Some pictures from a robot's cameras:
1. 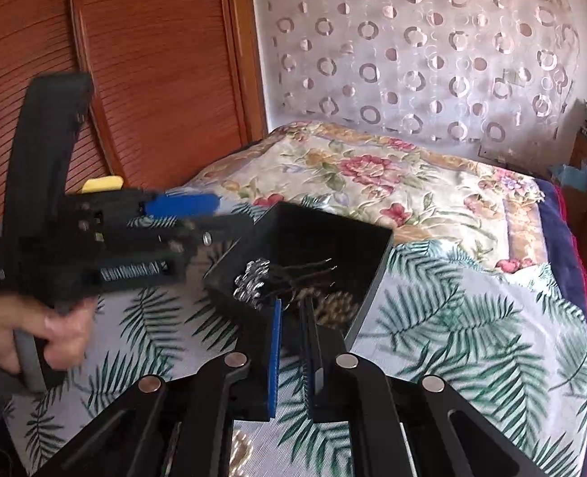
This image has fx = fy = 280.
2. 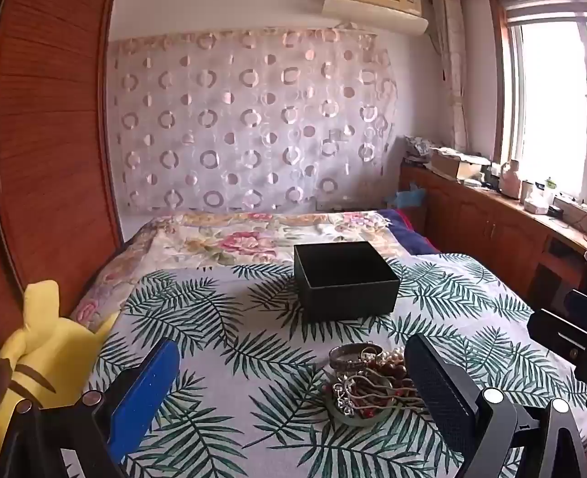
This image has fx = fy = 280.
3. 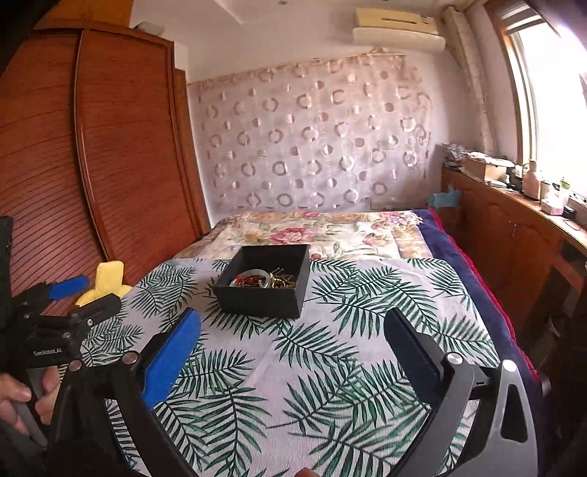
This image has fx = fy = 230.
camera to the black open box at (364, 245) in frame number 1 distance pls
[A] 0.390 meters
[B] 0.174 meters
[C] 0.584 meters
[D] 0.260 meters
D
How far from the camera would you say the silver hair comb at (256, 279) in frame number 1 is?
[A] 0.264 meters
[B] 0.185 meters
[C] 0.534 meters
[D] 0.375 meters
A
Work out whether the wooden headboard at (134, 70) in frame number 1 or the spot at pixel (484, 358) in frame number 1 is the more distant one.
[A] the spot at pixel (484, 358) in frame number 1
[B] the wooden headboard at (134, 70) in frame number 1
B
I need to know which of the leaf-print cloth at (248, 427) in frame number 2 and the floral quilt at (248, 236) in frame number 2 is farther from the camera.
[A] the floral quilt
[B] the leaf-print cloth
A
